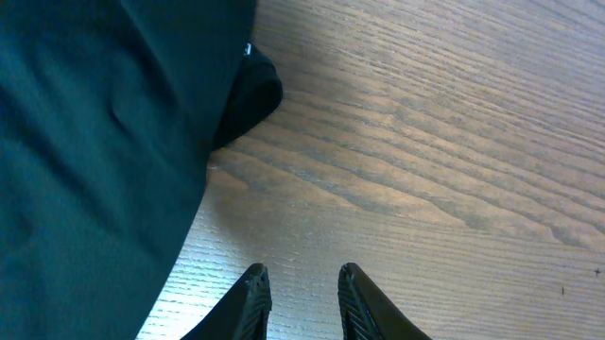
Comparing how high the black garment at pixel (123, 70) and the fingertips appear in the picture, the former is higher.
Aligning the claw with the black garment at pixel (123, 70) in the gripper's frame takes 9.2 cm left and 5.0 cm up.
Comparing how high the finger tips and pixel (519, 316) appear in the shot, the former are higher.
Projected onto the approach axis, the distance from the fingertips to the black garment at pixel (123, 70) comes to 9.2 cm.
